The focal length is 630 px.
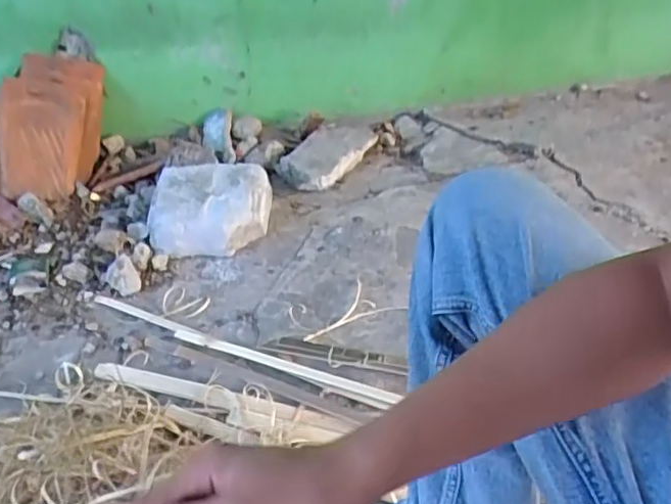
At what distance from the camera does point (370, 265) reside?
1.188 m

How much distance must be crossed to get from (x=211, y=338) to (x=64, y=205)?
597mm

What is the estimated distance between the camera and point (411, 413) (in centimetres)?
35.2

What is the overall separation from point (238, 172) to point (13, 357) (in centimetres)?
56.4

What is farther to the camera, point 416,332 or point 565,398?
point 416,332

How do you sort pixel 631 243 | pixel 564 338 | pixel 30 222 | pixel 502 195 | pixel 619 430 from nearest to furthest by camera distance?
1. pixel 564 338
2. pixel 619 430
3. pixel 502 195
4. pixel 631 243
5. pixel 30 222

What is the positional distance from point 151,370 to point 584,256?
0.748 meters

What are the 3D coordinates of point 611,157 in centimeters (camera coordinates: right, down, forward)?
(58.0, -19.7, 135.0)

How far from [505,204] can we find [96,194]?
3.757 feet

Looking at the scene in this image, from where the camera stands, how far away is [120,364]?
1.032 meters

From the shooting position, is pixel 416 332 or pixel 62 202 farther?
pixel 62 202

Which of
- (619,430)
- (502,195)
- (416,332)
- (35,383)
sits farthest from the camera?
(35,383)

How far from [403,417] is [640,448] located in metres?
0.184

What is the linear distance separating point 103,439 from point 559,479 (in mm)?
603

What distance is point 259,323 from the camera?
1109 millimetres

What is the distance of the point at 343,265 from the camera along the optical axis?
1.193m

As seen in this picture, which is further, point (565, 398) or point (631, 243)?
point (631, 243)

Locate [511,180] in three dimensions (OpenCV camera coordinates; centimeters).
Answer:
(14.5, -5.9, 52.6)

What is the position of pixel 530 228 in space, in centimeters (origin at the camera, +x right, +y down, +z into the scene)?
(14.8, -1.8, 48.3)

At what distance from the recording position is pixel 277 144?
1.515 meters

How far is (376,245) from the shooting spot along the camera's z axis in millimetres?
1231

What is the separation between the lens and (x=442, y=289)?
1.661 ft

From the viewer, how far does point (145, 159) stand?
1.570 metres
